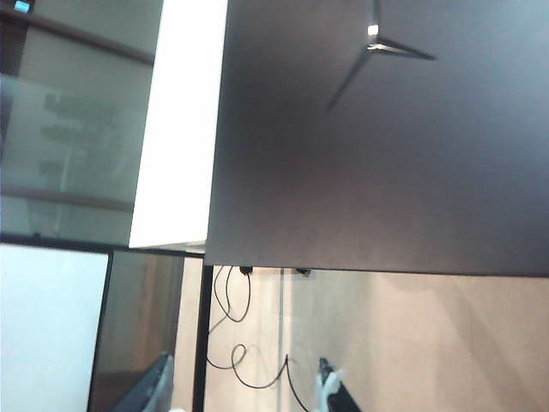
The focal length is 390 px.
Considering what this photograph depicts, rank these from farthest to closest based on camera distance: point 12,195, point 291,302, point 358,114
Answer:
1. point 12,195
2. point 291,302
3. point 358,114

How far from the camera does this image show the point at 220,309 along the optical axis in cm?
174.0

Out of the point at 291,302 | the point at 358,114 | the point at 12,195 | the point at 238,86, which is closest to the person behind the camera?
the point at 358,114

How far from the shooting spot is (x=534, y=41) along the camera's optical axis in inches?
4.42

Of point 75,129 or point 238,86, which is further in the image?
point 75,129

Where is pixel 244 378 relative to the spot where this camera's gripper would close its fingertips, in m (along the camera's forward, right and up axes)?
(1.371, -0.124, -0.611)

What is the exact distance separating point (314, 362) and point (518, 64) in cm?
114.2

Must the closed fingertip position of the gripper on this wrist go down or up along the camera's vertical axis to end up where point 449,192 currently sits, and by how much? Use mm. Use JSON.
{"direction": "up", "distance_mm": 41}

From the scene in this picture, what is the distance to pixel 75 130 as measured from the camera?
2.02 meters

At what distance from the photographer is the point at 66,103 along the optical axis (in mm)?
1997

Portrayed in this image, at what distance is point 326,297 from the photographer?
113.4 cm

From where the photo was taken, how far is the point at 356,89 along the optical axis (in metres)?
0.18

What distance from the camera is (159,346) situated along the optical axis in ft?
7.25

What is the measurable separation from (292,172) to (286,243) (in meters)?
0.04

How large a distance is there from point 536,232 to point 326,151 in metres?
0.10

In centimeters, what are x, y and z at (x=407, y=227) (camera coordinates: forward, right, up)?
(14.2, 4.7, -0.8)

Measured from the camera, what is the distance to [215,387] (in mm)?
1643

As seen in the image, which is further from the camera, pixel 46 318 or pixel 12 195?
pixel 12 195

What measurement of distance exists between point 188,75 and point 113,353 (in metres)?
2.04

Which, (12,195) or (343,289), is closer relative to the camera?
(343,289)

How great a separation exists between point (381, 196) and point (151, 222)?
0.48 metres

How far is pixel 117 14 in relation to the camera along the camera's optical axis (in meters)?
2.08

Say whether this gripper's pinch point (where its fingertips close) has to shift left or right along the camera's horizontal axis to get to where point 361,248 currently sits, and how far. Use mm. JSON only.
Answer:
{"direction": "right", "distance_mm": 43}

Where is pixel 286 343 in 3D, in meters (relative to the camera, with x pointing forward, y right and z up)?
(1.270, 0.024, -0.451)

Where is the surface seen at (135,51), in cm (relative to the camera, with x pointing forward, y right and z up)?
(212.9, -77.9, 83.0)

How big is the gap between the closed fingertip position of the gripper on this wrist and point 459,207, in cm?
8.1

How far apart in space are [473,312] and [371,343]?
0.30 metres
